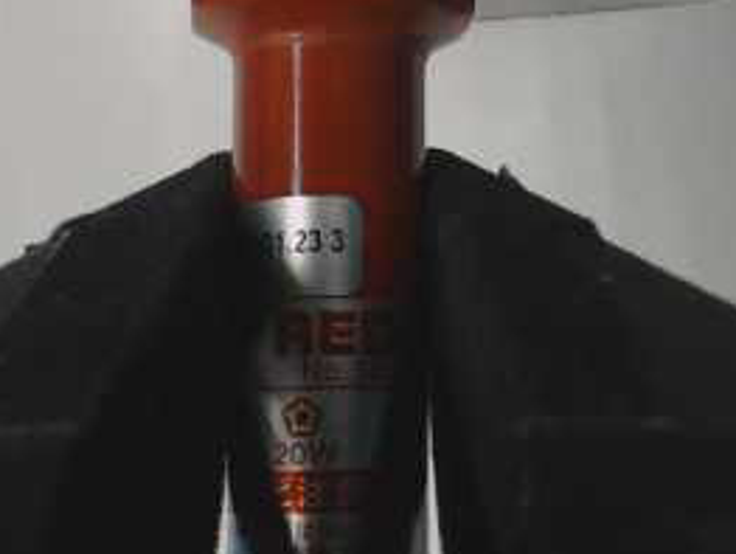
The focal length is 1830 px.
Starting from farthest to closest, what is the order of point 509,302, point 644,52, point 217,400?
point 644,52 → point 217,400 → point 509,302

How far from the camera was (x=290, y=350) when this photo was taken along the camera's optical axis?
14.7cm

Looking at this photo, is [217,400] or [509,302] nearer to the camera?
[509,302]

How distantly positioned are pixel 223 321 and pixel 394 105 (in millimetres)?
24

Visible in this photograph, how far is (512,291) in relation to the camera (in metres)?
0.111

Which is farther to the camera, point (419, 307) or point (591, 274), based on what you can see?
point (419, 307)

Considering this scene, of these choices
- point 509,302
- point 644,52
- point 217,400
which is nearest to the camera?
point 509,302

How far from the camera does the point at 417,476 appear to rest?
150 mm

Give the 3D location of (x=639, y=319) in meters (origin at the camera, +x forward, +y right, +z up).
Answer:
(0.104, 0.015, -0.002)

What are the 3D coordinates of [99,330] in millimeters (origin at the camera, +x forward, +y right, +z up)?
(101, -15, -3)

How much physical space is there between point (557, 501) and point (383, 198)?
0.230ft

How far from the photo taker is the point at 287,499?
0.480 feet

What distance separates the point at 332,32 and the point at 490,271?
0.040m

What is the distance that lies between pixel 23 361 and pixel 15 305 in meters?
0.012

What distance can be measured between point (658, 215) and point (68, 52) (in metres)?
0.072

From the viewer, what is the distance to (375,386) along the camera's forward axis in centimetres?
14.7

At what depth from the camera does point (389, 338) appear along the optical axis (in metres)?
0.148

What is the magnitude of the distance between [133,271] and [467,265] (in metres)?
0.022

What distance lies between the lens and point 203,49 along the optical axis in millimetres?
214

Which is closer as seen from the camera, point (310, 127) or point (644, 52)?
point (310, 127)

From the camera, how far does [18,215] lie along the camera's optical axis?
8.54 inches

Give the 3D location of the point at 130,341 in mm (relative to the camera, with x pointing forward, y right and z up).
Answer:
(100, -13, -4)

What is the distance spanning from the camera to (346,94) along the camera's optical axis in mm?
149
